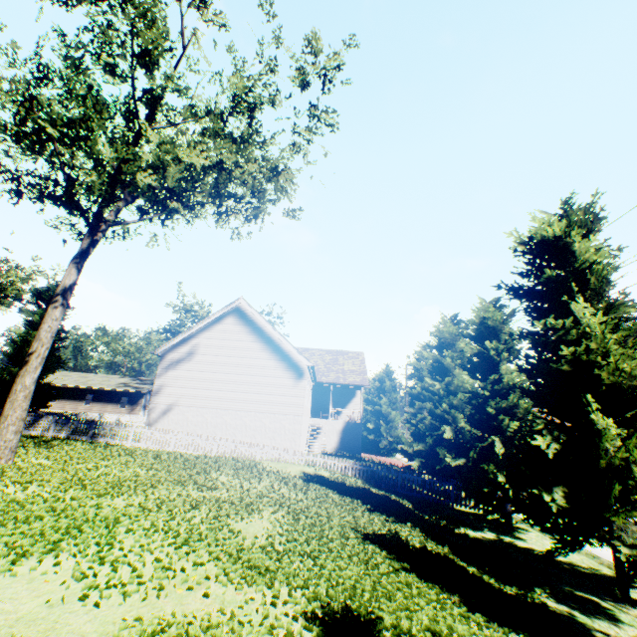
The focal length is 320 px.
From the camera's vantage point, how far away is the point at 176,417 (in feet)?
68.5

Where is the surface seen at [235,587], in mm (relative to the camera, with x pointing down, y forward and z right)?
(4378, 5180, -1352)

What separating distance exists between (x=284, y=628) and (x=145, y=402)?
46948 mm

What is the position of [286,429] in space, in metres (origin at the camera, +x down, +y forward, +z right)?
(7.16, 20.55, -2.09)

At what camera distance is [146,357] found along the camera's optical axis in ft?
244

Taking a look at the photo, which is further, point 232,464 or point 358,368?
point 358,368

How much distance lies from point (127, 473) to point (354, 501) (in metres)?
8.49

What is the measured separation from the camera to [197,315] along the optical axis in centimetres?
4416

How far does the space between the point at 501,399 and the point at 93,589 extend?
1549cm

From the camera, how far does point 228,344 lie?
22.3m

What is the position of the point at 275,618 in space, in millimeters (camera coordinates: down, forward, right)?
(4428, 4699, -639)

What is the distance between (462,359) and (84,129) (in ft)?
73.2

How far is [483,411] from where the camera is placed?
14602mm

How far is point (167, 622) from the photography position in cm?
412

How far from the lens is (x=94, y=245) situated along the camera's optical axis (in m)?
14.8

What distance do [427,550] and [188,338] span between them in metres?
19.0

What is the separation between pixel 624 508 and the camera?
7.75 m

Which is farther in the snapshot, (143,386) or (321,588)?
(143,386)

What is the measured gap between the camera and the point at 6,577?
4555 mm

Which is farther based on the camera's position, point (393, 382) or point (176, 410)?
point (393, 382)

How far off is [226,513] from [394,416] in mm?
36446

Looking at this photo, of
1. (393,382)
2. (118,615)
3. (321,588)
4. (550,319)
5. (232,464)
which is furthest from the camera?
(393,382)

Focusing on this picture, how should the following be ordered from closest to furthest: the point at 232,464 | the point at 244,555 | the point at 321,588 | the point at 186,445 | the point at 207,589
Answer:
the point at 207,589
the point at 321,588
the point at 244,555
the point at 232,464
the point at 186,445
